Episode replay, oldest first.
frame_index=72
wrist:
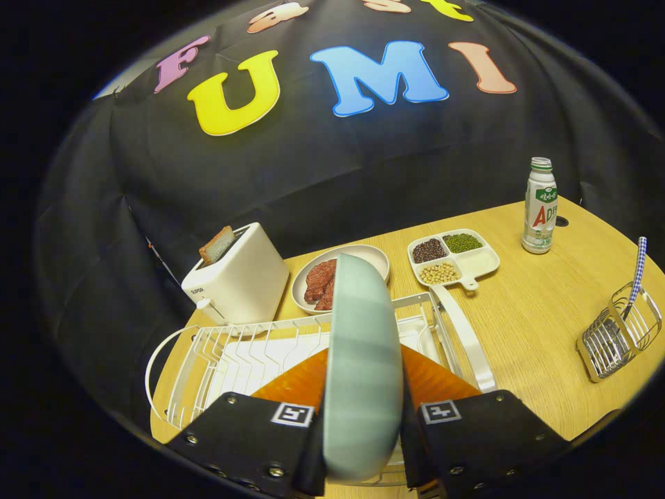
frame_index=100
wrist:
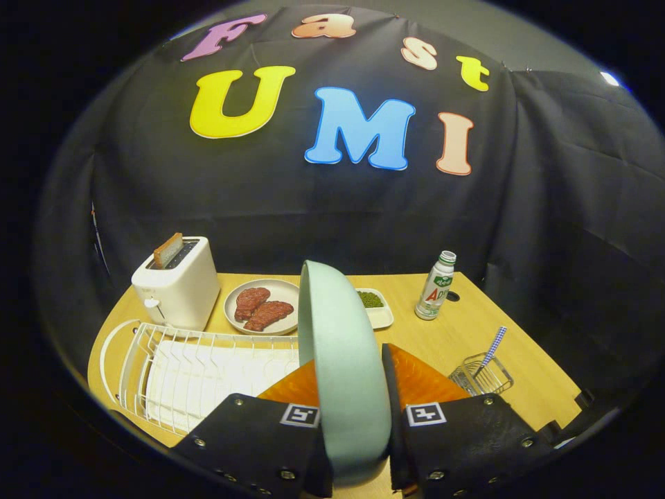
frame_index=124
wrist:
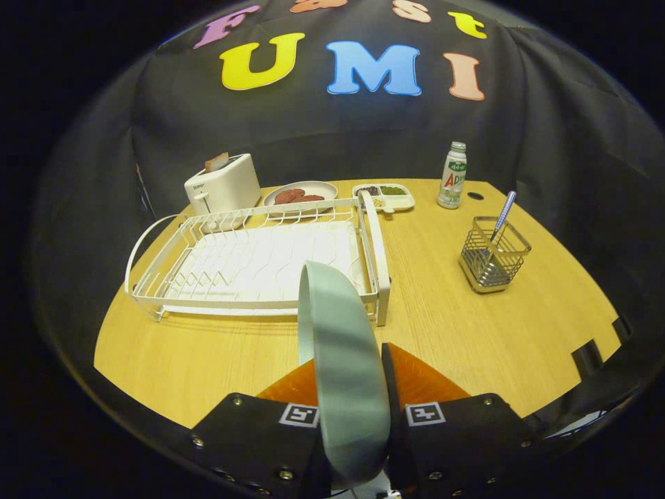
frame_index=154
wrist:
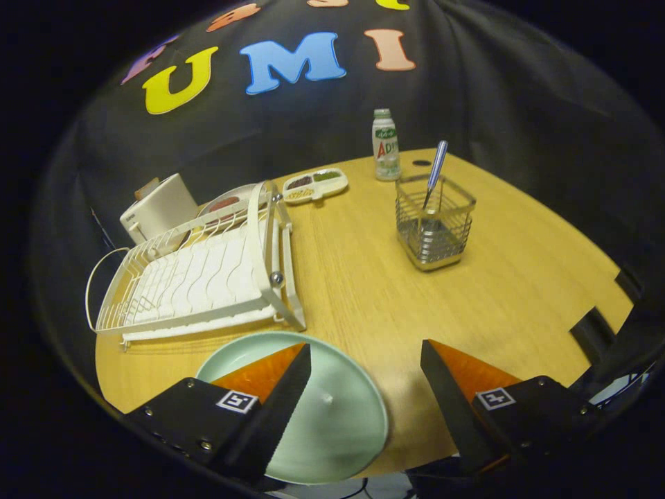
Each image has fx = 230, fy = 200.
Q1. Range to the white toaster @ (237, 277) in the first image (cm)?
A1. 33.4

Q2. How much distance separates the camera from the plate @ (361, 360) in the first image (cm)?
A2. 8.6

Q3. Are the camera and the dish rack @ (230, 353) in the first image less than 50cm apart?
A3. yes

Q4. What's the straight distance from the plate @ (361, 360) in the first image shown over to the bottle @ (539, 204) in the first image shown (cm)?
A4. 40.3

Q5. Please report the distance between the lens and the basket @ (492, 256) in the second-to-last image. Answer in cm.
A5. 26.9

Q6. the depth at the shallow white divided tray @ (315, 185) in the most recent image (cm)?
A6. 53.4

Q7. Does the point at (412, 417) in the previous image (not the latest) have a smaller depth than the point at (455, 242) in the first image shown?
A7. yes

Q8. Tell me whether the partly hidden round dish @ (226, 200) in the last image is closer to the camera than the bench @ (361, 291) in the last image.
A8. no

